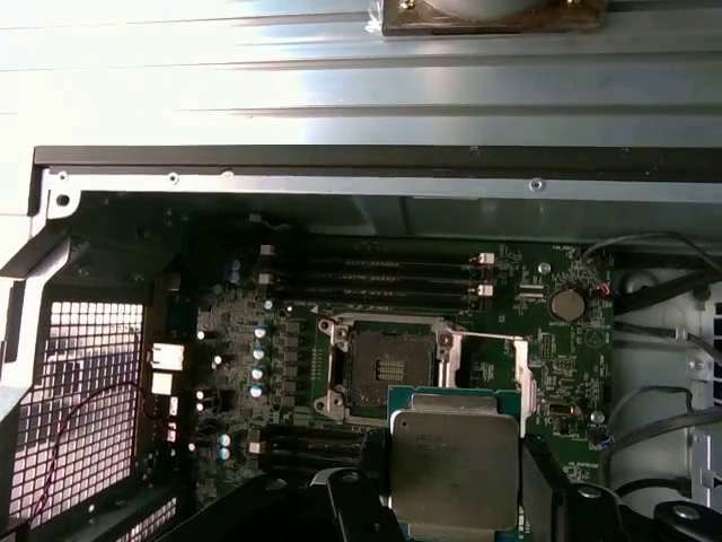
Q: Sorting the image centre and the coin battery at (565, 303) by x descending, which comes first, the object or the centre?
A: the object
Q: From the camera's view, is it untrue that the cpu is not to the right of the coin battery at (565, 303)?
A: no
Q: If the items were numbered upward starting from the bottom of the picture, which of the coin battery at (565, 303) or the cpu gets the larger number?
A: the coin battery
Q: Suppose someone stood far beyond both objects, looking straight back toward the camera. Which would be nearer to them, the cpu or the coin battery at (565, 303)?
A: the coin battery
